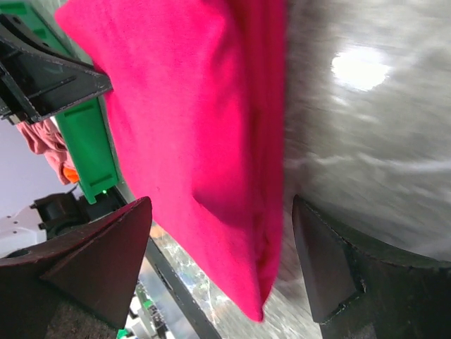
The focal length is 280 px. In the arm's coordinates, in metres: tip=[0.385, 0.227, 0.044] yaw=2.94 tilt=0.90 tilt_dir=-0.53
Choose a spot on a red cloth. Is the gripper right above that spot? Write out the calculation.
Red cloth: at (215, 102)
Where the gripper would land: (221, 202)
Gap right in the image: about 0.002 m
Gap up in the image: about 0.059 m
Image right, in the arm's axes = (cos(yaw), sin(yaw)) = (cos(2.94), sin(2.94)) = (-0.980, 0.200)
Image up, in the arm's axes = (-sin(yaw), cos(yaw)) = (-0.200, -0.980)
Move = gap right * image right + gap up * image up = 0.002 * (-0.980, 0.200) + 0.059 * (-0.200, -0.980) = (-0.014, -0.057) m
Target = tip + move = (0.385, 0.227) + (-0.014, -0.057) = (0.371, 0.170) m
Distance to move = sqrt((-0.014)^2 + (-0.057)^2) = 0.059 m
Lined up (within 0.02 m)? 0.059 >= 0.02, so no
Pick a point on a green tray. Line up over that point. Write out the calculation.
Green tray: at (80, 123)
Where the gripper would land: (221, 202)
Gap right in the image: about -0.325 m
Gap up in the image: about -0.075 m, ignoring height (the point only appears above the landing spot because of the viewpoint)
Image right, in the arm's axes = (cos(yaw), sin(yaw)) = (cos(2.94), sin(2.94)) = (-0.980, 0.200)
Image up, in the arm's axes = (-sin(yaw), cos(yaw)) = (-0.200, -0.980)
Move = gap right * image right + gap up * image up = -0.325 * (-0.980, 0.200) + (-0.075) * (-0.200, -0.980) = (0.334, 0.008) m
Target = tip + move = (0.385, 0.227) + (0.334, 0.008) = (0.719, 0.235) m
Distance to move = sqrt(0.334^2 + 0.008^2) = 0.334 m
Lined up to begin with (within 0.02 m)? 0.334 >= 0.02, so no
